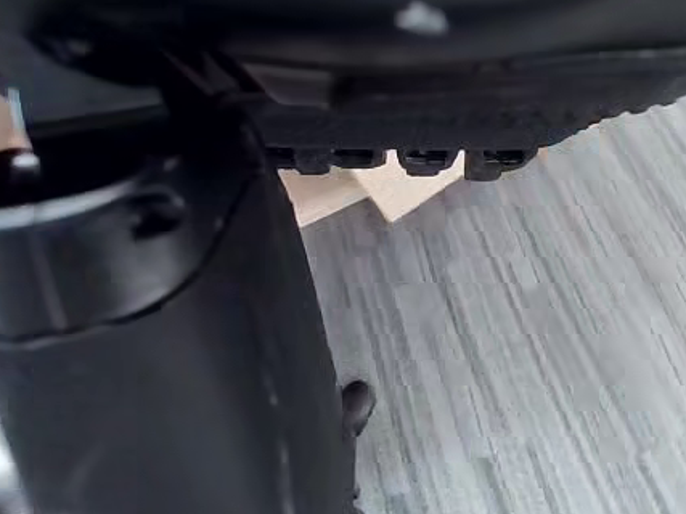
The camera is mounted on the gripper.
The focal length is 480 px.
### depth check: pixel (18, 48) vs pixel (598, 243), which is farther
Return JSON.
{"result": "pixel (598, 243)"}

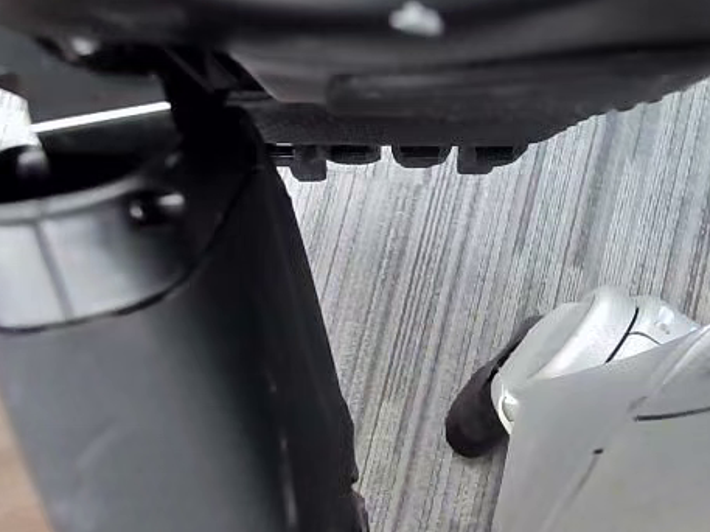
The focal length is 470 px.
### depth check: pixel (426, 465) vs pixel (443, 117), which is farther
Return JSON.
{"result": "pixel (426, 465)"}

